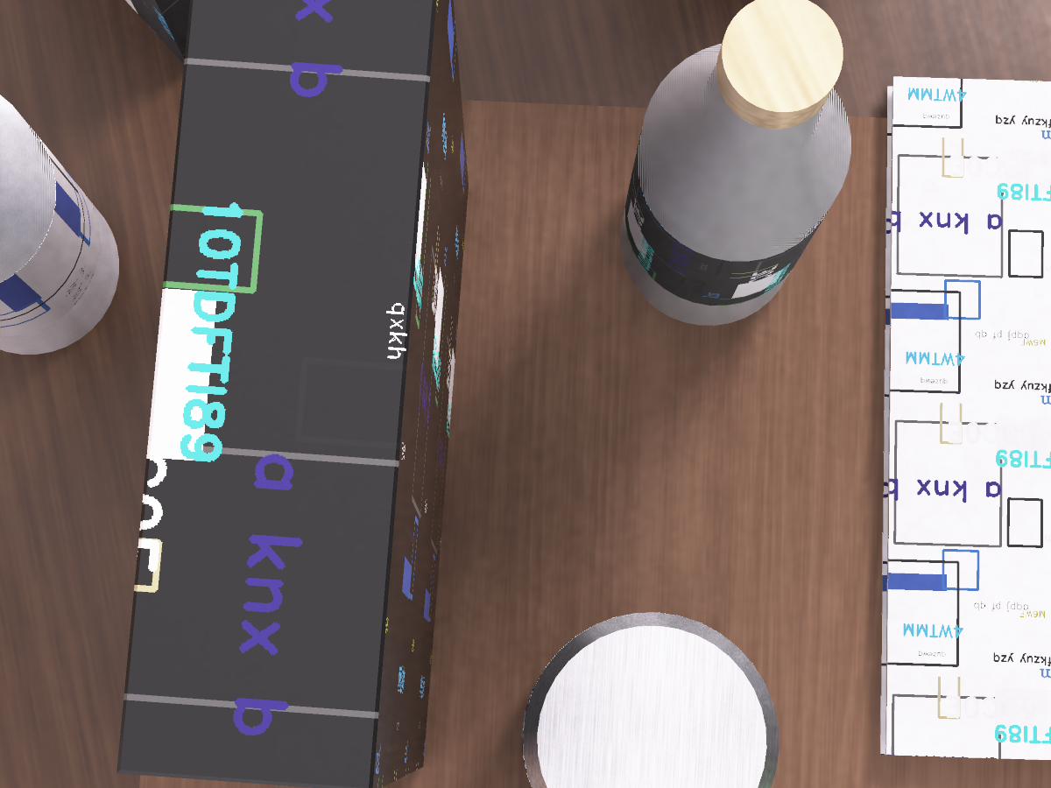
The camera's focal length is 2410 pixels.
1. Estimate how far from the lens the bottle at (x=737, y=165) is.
647 mm.
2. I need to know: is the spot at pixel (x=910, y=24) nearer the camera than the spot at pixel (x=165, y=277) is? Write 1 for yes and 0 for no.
0
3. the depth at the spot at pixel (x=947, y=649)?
791 mm.
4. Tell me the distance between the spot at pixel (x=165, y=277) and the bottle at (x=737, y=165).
187 mm.
